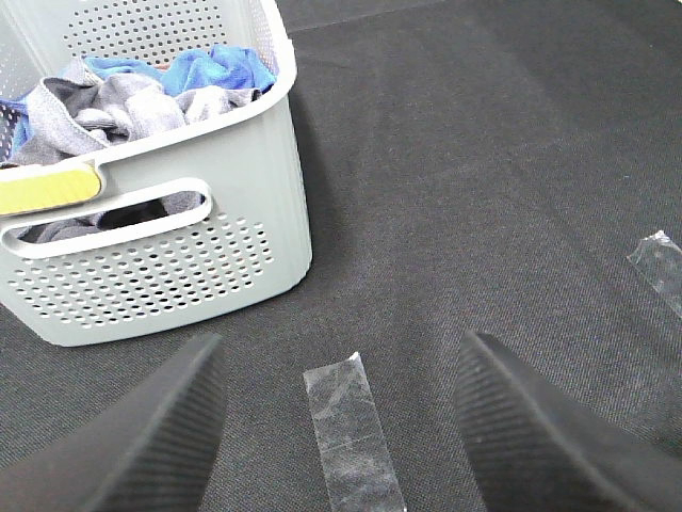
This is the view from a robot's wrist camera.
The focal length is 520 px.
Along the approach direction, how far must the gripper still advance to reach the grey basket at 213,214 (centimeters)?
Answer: 21.7 cm
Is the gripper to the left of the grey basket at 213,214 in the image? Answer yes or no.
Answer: no
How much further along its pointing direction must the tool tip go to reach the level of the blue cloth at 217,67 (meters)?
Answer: 0.423 m
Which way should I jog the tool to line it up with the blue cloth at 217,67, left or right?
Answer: left
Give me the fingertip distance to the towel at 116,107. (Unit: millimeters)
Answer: 386 mm
